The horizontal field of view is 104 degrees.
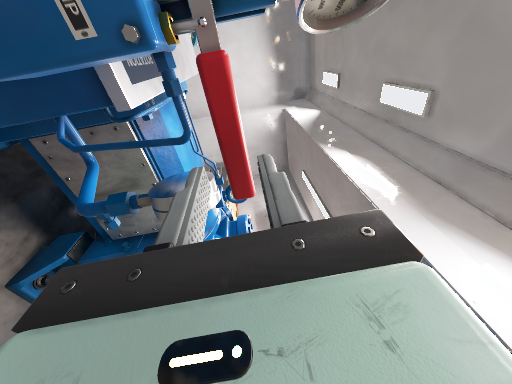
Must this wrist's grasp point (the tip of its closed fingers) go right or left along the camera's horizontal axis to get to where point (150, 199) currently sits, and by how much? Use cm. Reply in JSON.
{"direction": "left", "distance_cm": 8.8}

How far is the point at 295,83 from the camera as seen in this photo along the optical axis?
4.160 metres

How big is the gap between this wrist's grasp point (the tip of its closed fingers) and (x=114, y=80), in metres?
0.182

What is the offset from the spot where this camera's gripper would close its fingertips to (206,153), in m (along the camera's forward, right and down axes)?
(4.116, -1.035, -0.803)

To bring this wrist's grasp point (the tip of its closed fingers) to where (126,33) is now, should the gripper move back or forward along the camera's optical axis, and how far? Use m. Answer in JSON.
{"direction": "back", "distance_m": 0.046}

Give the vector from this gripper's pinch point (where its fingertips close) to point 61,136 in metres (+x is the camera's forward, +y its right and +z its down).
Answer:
(0.090, -0.217, -0.052)

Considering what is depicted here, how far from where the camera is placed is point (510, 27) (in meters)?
1.055

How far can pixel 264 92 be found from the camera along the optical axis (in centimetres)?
420.3

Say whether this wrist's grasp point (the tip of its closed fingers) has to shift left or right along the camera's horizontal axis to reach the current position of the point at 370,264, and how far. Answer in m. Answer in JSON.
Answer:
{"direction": "right", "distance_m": 0.046}

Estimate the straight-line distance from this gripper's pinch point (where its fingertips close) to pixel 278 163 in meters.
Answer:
4.482

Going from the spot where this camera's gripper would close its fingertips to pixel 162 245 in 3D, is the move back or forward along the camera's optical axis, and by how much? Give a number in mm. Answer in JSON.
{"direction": "back", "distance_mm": 69}

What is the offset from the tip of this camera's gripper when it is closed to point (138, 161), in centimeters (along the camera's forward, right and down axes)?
(30.4, -24.9, -5.4)

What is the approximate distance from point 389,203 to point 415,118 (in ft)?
3.068

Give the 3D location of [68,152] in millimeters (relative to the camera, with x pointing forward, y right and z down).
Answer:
(430, -401, -85)

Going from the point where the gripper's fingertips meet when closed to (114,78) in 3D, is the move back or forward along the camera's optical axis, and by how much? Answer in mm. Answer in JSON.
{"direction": "forward", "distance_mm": 63}

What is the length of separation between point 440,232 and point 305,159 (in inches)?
80.67

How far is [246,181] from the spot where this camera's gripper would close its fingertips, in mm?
40

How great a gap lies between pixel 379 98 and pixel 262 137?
235.0 centimetres

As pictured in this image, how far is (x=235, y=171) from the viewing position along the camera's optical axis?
0.182 meters

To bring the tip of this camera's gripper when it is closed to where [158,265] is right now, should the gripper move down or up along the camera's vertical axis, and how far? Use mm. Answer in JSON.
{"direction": "down", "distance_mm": 38}
